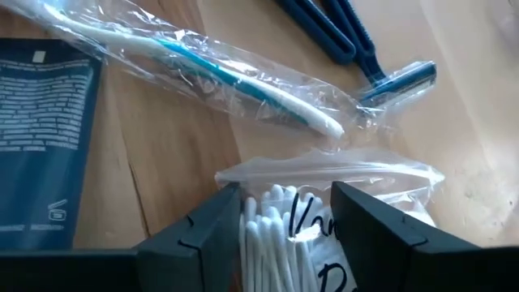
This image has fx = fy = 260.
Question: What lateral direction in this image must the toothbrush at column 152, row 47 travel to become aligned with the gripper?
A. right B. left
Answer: A. right

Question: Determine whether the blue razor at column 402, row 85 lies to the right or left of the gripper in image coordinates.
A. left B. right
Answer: B. right

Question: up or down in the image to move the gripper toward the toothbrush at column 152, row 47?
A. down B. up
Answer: B. up

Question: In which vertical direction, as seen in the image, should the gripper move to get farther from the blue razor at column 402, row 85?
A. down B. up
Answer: A. down

